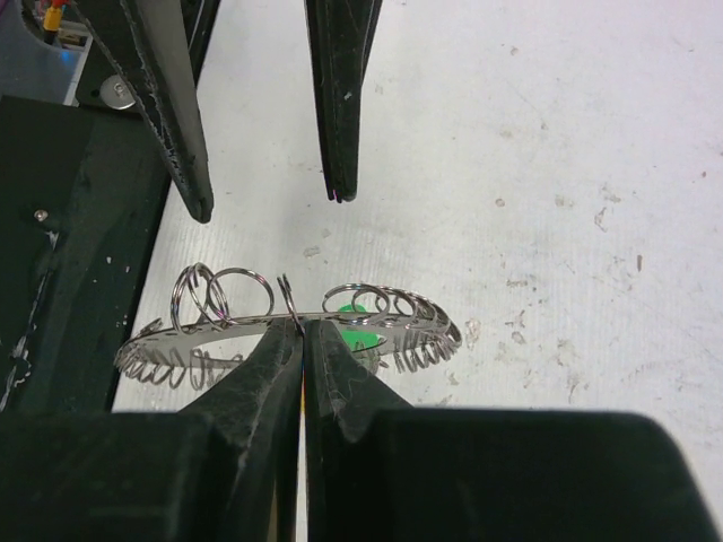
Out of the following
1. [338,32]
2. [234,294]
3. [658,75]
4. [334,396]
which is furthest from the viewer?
[658,75]

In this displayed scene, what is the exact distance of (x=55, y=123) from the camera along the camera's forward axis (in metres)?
0.34

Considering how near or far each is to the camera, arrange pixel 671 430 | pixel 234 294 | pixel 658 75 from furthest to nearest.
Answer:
pixel 658 75, pixel 671 430, pixel 234 294

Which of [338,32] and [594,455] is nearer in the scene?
[594,455]

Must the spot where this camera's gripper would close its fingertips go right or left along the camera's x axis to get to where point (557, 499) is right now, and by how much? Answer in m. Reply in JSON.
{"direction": "right", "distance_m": 0.031}

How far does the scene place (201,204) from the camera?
0.440 ft

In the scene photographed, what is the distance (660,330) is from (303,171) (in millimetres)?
279

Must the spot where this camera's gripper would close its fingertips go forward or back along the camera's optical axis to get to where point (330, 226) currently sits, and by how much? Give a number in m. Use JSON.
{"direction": "forward", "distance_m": 0.202}

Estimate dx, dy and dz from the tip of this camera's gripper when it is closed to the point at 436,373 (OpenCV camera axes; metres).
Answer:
(0.068, 0.050, 0.186)

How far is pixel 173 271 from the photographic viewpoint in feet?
1.07

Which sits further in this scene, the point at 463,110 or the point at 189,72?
the point at 463,110

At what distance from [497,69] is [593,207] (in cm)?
13.3

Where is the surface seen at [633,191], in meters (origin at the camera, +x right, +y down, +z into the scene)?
(0.206, -0.061, 0.395)

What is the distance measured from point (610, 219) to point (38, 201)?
1.363 ft

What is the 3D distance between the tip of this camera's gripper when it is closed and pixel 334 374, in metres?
0.05

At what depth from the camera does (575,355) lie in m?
0.35

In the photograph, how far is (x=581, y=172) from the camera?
1.287 ft

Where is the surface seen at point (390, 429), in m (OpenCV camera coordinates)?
(0.002, 0.012, 0.037)

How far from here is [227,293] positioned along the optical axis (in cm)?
32.7

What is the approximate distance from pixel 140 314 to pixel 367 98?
9.15 inches

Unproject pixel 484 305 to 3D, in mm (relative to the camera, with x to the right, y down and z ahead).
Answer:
(84, 24, 352)

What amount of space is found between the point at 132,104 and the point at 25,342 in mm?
182

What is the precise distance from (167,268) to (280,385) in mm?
262

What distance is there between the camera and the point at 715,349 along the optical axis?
37.0 cm

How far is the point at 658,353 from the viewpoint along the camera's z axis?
363mm

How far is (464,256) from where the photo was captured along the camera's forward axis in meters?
0.36

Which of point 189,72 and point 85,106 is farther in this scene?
point 85,106
